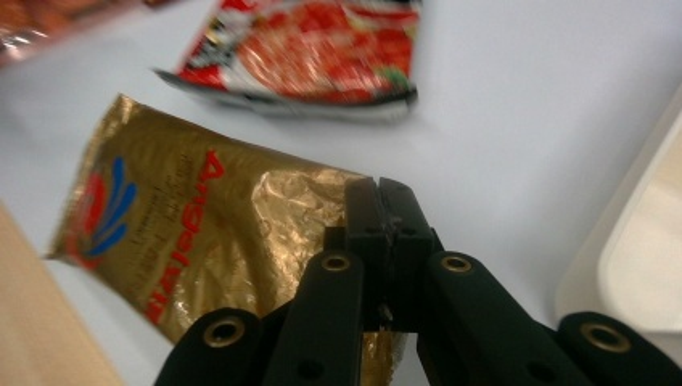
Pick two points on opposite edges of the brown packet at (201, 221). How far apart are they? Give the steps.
Physical size ≈ 7.1 cm
Opposite edges: (162, 332), (231, 140)
Size in the image = √((231 - 162)² + (332 - 140)²) = 204 px
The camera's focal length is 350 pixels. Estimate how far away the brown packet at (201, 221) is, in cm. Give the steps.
Distance = focal length · physical size / size in the image = 350 · 7.1 / 204 = 12.2 cm
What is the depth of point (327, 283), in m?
0.067
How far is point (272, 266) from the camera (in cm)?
10.0
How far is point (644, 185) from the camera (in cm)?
18.7
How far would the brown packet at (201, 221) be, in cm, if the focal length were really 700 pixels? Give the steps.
Distance = focal length · physical size / size in the image = 700 · 7.1 / 204 = 24.4 cm
